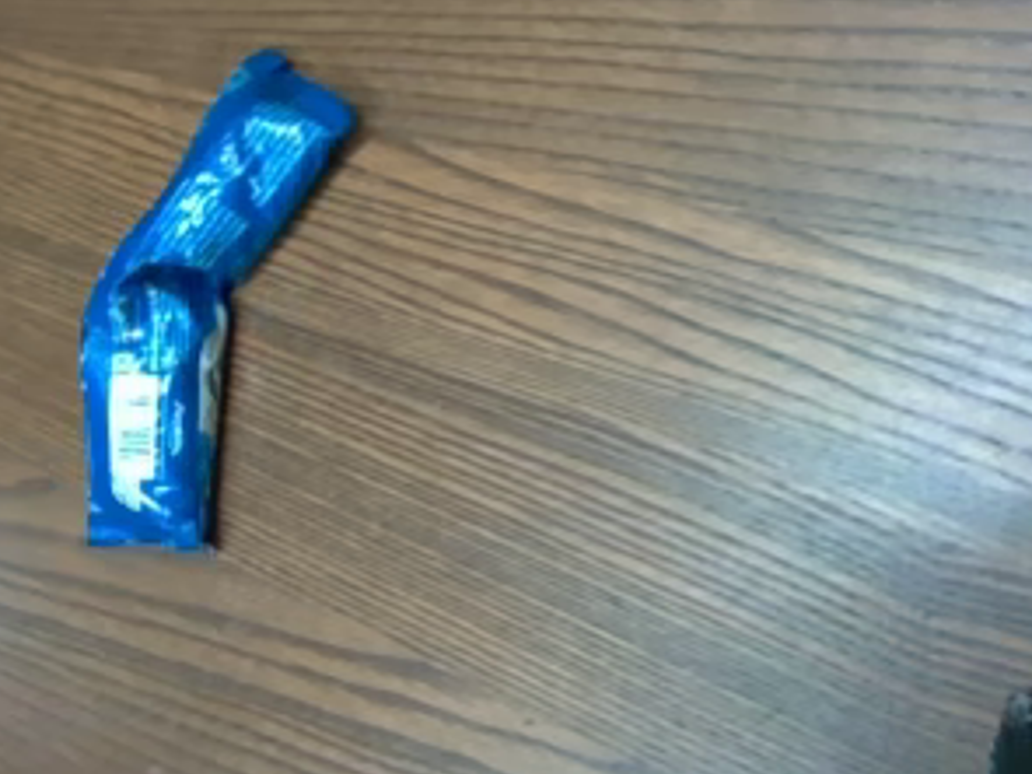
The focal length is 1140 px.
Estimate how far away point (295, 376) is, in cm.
40.7
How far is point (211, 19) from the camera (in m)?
0.444
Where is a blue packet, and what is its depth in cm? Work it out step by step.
Location: (274, 127)
Opposite edges: (108, 546), (274, 55)
Size in the image = √((274 − 108)² + (546 − 55)²) = 518 px
True size ≈ 19.2 cm
Distance from the camera = focal length × true size / size in the image = 1140 × 19.2 / 518 = 42.3 cm
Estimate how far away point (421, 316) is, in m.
0.385
